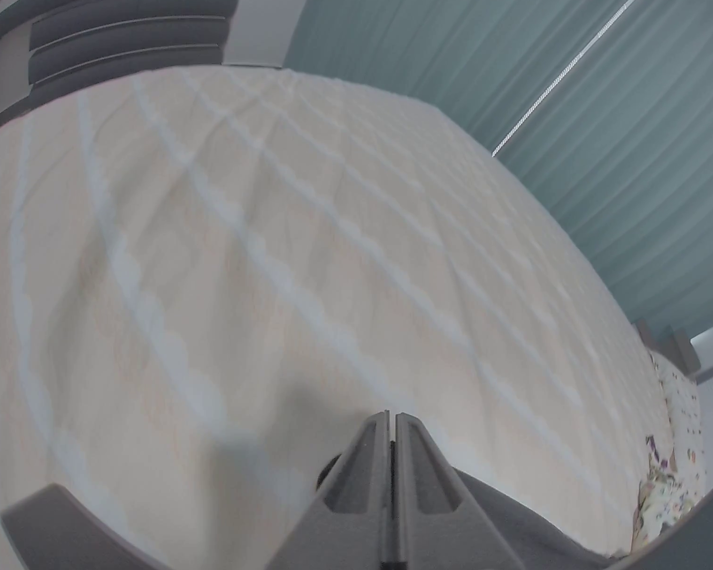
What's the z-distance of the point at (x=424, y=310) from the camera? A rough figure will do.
18 cm

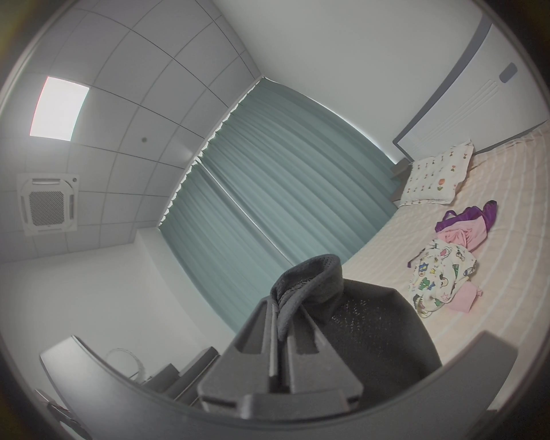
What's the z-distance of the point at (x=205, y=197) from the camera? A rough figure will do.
213 cm

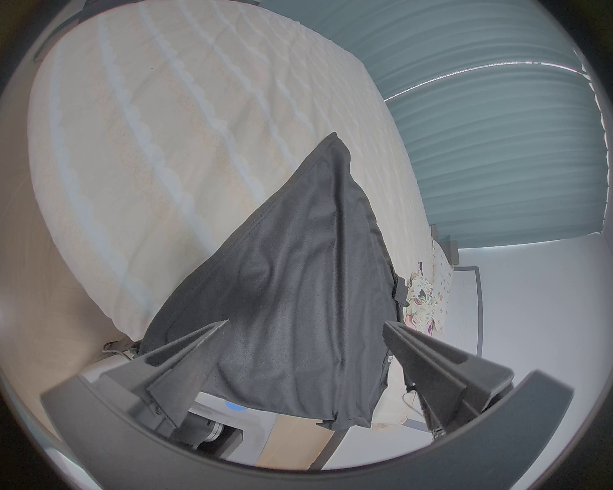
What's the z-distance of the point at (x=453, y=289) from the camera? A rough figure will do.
118 cm

